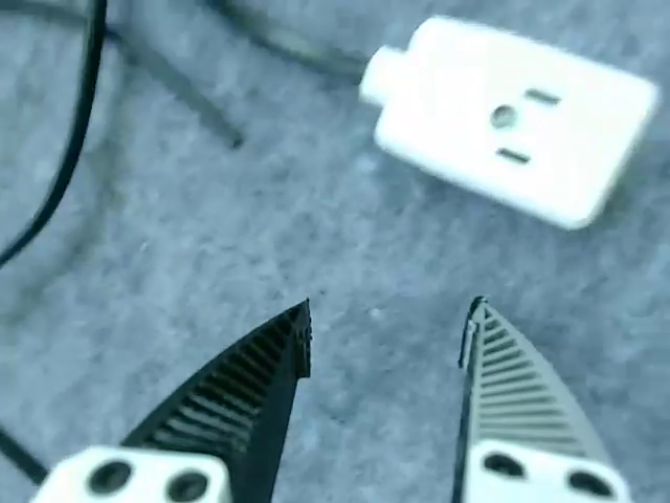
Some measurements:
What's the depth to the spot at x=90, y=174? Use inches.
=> 5.3
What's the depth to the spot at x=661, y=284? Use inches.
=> 4.7
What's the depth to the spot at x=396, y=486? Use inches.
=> 5.8
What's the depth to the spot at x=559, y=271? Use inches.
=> 4.9
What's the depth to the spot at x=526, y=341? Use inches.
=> 4.2
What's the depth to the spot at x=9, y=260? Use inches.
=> 5.8
